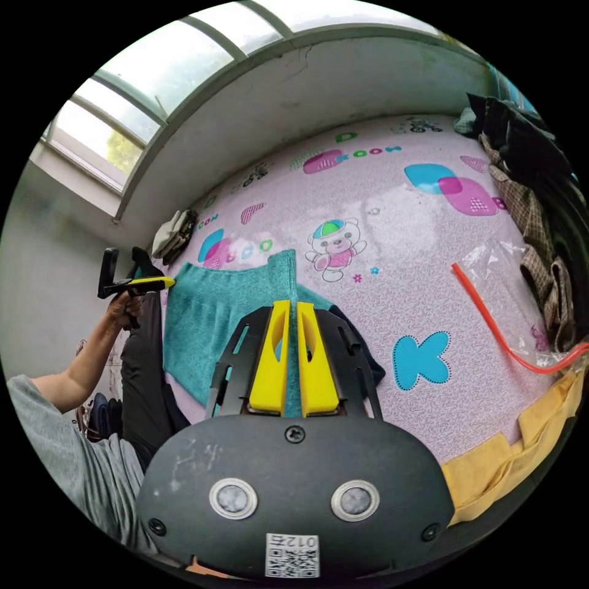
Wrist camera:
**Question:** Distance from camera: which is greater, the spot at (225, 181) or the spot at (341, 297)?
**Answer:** the spot at (225, 181)

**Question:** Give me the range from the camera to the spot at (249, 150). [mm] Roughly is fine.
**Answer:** about 657 millimeters

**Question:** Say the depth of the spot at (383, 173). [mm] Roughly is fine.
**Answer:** about 343 millimeters

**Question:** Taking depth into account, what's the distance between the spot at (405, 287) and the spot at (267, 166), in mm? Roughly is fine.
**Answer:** about 760 millimeters

